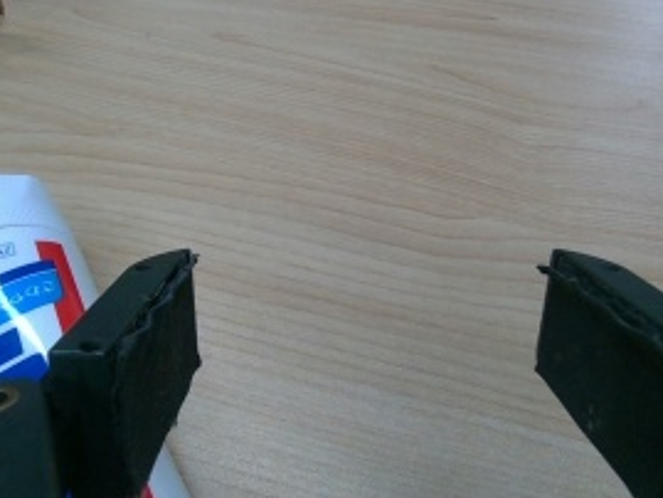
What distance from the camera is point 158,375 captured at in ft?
0.261

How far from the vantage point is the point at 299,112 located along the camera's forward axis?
24.0cm

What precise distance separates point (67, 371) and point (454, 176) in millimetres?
175

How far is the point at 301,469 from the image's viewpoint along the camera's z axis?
0.143m

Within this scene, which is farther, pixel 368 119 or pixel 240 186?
pixel 368 119

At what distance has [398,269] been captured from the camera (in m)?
0.184

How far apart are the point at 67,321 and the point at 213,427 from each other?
49mm

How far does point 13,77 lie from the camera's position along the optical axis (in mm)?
260

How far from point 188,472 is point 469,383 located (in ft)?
0.272

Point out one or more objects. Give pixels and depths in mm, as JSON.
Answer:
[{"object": "tube", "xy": [6, 287], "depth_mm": 137}]

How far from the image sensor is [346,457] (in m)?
0.145

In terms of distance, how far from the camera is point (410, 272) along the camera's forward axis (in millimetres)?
184

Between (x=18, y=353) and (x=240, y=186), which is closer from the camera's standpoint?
(x=18, y=353)

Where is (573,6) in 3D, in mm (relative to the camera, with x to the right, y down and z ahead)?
(136, -136, 301)

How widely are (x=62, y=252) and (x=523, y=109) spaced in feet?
0.644

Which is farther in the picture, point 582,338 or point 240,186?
point 240,186

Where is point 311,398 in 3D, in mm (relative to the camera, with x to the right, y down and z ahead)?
(-6, 43, 155)

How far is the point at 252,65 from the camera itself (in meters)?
0.264
